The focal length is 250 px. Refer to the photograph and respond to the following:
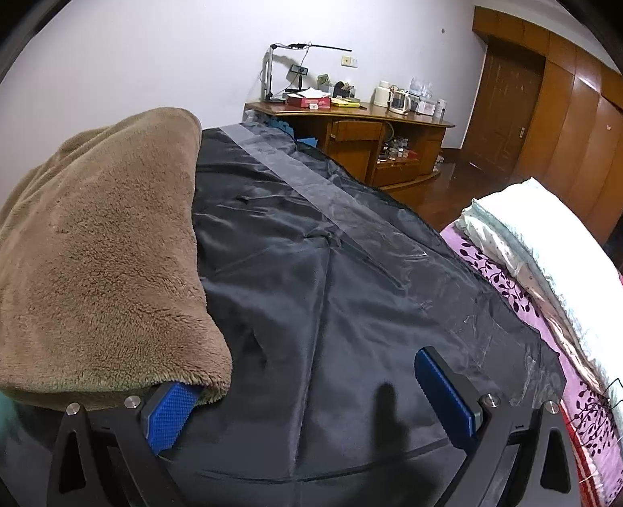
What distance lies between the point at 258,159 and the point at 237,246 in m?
0.18

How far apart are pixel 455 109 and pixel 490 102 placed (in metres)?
0.61

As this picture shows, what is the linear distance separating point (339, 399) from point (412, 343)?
0.203 ft

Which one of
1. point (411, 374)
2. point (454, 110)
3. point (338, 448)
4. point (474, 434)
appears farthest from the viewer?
point (454, 110)

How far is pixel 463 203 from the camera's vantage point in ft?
6.16

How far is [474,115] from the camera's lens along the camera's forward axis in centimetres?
256.7

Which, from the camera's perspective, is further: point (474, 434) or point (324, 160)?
point (324, 160)

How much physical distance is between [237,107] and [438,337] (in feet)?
5.21

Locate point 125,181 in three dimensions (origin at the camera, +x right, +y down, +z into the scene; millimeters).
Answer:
(-107, -44, 111)

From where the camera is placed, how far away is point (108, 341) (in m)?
0.07

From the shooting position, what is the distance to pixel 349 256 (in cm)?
19.9

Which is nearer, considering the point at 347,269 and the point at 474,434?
the point at 474,434

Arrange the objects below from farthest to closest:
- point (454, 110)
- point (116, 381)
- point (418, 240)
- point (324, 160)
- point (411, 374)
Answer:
point (454, 110) → point (324, 160) → point (418, 240) → point (411, 374) → point (116, 381)

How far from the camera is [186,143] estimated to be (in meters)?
0.17

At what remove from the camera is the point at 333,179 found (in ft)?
0.98

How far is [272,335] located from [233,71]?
1.56 m

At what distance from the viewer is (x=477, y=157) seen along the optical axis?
9.176 feet

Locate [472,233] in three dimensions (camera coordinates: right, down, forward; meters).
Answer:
(0.479, -0.069, 0.626)

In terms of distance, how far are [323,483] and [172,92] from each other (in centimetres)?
155.7

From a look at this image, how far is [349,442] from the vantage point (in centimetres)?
9.8

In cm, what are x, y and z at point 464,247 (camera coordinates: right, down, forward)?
(44.8, -2.7, 63.4)

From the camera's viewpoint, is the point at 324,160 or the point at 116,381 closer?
the point at 116,381

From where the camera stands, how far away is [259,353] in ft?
0.44
